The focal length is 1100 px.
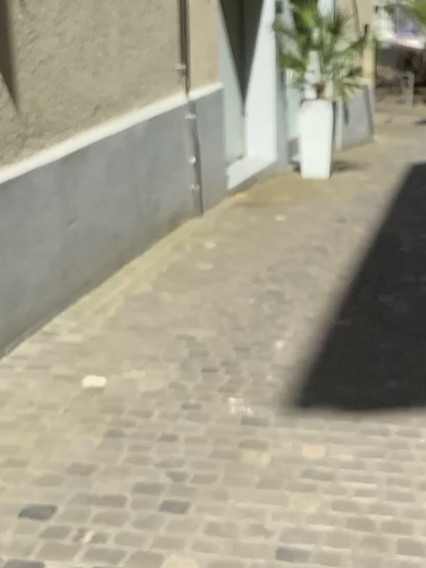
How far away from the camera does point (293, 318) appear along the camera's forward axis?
4.90m

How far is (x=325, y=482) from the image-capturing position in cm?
316

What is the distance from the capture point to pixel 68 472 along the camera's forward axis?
3.23m

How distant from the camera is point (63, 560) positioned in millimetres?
2715

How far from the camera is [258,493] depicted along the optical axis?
309cm

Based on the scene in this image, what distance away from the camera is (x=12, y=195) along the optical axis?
4.56 metres

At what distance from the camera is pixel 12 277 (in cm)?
452
